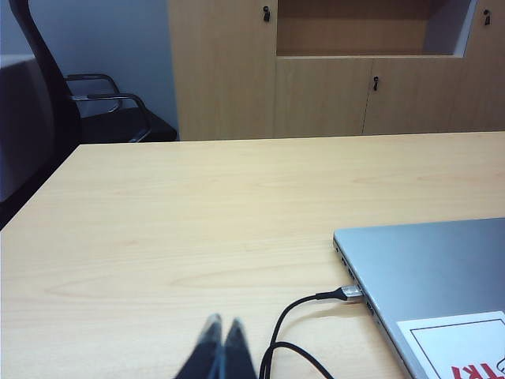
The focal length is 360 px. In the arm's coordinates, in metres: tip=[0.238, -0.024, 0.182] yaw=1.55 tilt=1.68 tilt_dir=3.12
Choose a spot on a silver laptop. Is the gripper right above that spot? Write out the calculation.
Silver laptop: at (430, 277)
Going straight down, the gripper lands: below the picture
Error right in the picture ≈ 0.160 m
Error up in the picture ≈ 0.197 m
Picture right, in the arm's axes = (cos(yaw), sin(yaw)) = (cos(1.55), sin(1.55)) = (0.021, 1.000)
Picture up, in the arm's axes = (-sin(yaw), cos(yaw)) = (-1.000, 0.021)
Move = error right × picture right + error up × picture up = 0.160 × (0.021, 1.000) + 0.197 × (-1.000, 0.021) = (-0.194, 0.164) m
Goal = tip + move = (0.238, -0.024) + (-0.194, 0.164) = (0.044, 0.140) m
Distance to move = √((-0.194)² + 0.164²) = 0.254 m
Lined up (within 0.02 m)? 0.254 ≥ 0.02, so no
